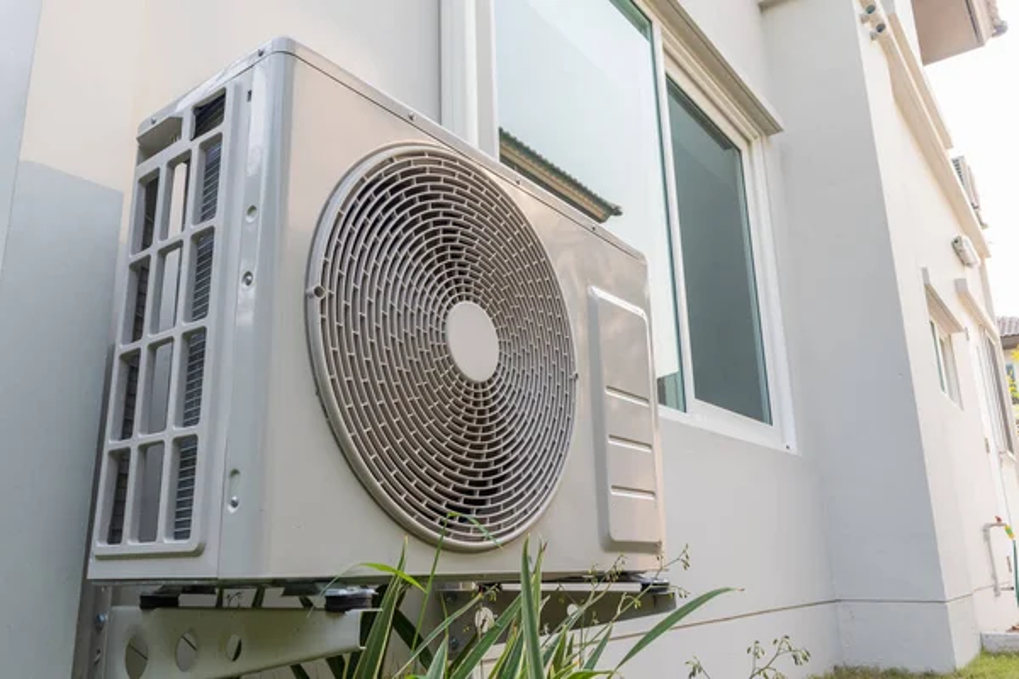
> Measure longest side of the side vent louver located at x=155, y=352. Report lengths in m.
0.4 m
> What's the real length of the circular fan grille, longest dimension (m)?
0.4 m
